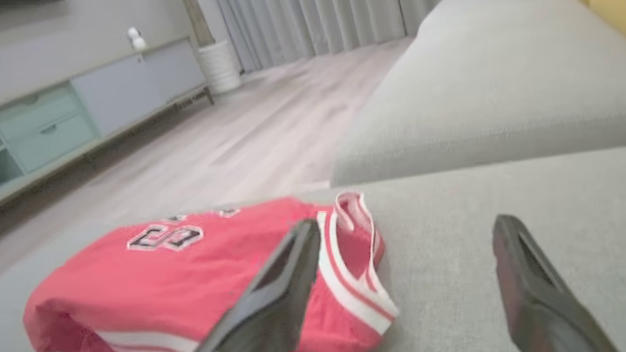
Q: Which is further off, the surface at [153, 141] or the surface at [595, 226]?
A: surface at [153, 141]
Q: Which is further off, the garment seen at [190, 274] or the surface at [474, 102]?
A: surface at [474, 102]
Q: Which is further off, the surface at [51, 18] or the surface at [511, 193]?
A: surface at [51, 18]
Q: Tell me the distance from the viewpoint to the surface at [194, 5]. [m]
A: 3.53
Q: What's the depth of the surface at [310, 16] in this frame (m)?
A: 3.93
Q: Any idea how far the garment seen at [190, 274] is from the surface at [595, 226] (m)?
A: 0.27
Q: How far apart are the surface at [153, 141] and the surface at [194, 5] in real space, point to point (m)?
A: 1.28
